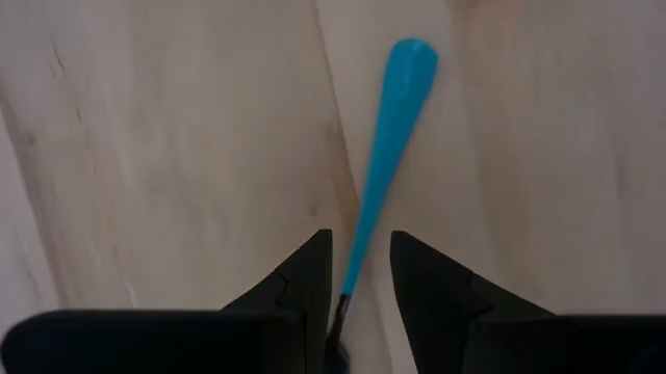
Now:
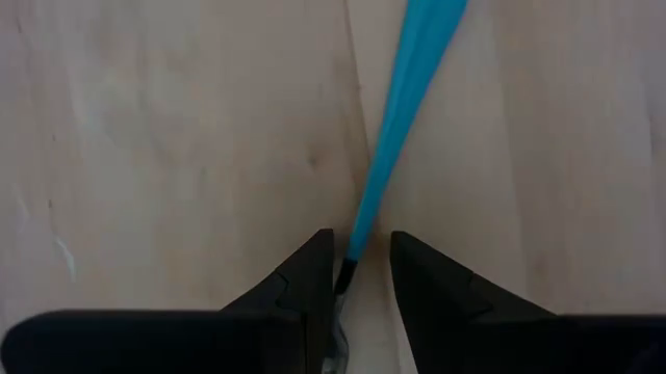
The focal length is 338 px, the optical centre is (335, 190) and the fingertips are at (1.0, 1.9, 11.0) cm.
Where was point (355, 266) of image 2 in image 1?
[349, 298]
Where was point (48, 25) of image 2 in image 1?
[100, 112]
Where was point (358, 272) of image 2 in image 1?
[353, 301]
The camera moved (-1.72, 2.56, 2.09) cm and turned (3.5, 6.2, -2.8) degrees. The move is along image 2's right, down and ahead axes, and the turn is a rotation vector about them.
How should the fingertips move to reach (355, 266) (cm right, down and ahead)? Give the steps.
Match in image 1: (349, 298)
Lens distortion: small
Corrected for the turn = (349, 298) rotated by (-3.5, -6.2, 2.8) degrees = (306, 321)
Parallax in y = 321 - 266 = 55 px
Pixels from centre = 321 - 190 = 131 px
Depth = (focal length × move down - pixels from centre × move ahead) / parallax = (338 × 2.56 - 131 × 2.09) / 55 = (865.28 - 273.79) / 55 = 591.49 / 55 = 10.8 cm
Right of the camera = (x - centre x) × depth / focal length = (355 - 335) × 10.8 / 338 = 0.6 cm
Down from the camera = (y - centre y) × depth / focal length = (266 - 190) × 10.8 / 338 = 2.4 cm
Offset = (right, down, depth) - fingertips = (0.6, 2.4, 10.8) - (1.0, 1.9, 11.0) = (-0.4, 0.5, -0.2) cm
Would closing now pinch that exact spot? yes
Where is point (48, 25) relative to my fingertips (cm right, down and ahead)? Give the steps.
Match in image 1: (100, 112)
Lens distortion: small
Corrected for the turn = (100, 112) rotated by (-3.5, -6.2, 2.8) degrees = (49, 115)
Parallax in y = 115 - 25 = 90 px
Pixels from centre = 115 - 190 = -75 px
Depth = (focal length × move down - pixels from centre × move ahead) / parallax = (338 × 2.56 - (-75) × 2.09) / 90 = (865.28 - (-156.75)) / 90 = 1022.03 / 90 = 11.4 cm
Right of the camera = (x - centre x) × depth / focal length = (48 - 335) × 11.4 / 338 = -9.7 cm
Down from the camera = (y - centre y) × depth / focal length = (25 - 190) × 11.4 / 338 = -5.6 cm
Offset = (right, down, depth) - fingertips = (-9.7, -5.6, 11.4) - (1.0, 1.9, 11.0) = (-10.7, -7.5, 0.4) cm
Would closing now pinch that exact spot? no
